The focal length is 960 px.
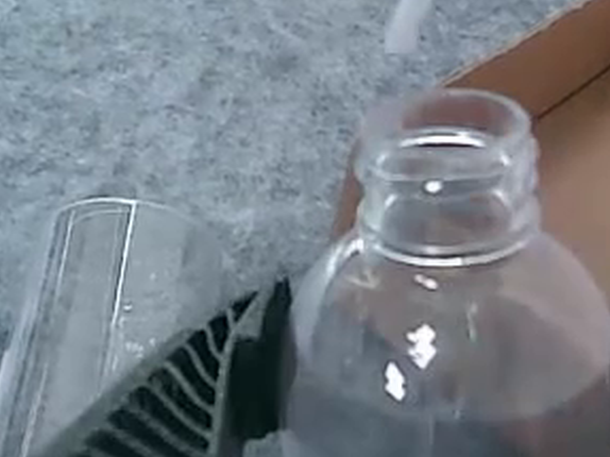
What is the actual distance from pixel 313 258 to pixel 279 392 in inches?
5.28

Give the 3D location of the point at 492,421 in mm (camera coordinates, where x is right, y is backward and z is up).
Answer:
(21, -111, -22)

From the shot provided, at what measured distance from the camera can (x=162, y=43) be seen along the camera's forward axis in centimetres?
30.3

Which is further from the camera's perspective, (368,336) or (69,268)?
(69,268)

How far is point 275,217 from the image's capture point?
26.7 centimetres

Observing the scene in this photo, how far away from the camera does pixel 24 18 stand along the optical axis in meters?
0.30

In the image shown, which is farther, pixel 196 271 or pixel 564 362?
pixel 196 271

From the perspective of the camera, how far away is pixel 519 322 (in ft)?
0.37

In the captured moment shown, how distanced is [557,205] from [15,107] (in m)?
0.16

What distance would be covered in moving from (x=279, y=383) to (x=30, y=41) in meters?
0.20

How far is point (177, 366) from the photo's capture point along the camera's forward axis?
0.378 feet

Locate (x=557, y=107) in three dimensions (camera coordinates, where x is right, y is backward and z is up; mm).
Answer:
(82, -304, 39)

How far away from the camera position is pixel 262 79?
299 millimetres

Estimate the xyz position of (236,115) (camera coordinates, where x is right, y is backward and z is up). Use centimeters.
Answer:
(-2.0, -28.9, 3.4)

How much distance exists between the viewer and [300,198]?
272 millimetres

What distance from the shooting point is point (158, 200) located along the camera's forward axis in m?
0.27

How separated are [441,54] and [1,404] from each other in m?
0.18

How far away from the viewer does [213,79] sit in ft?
0.97

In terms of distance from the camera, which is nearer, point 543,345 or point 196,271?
point 543,345

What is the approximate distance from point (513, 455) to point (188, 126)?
189 mm

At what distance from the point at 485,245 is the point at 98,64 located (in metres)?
0.21
